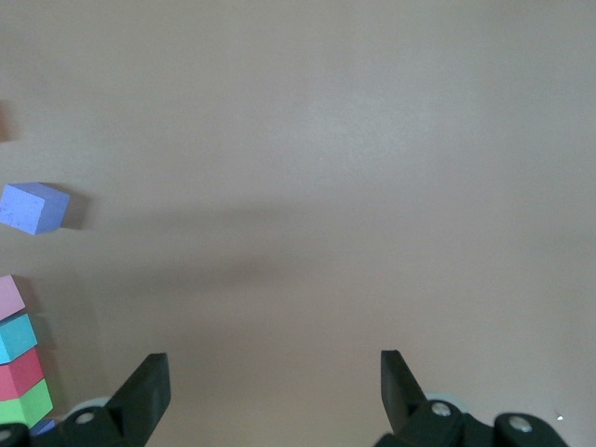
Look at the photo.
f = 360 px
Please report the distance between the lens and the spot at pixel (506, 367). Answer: 0.647 meters.
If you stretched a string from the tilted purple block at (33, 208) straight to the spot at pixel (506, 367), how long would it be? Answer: 0.827 meters.
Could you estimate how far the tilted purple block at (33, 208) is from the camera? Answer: 0.528 meters.
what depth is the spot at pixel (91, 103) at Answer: 0.570 meters.
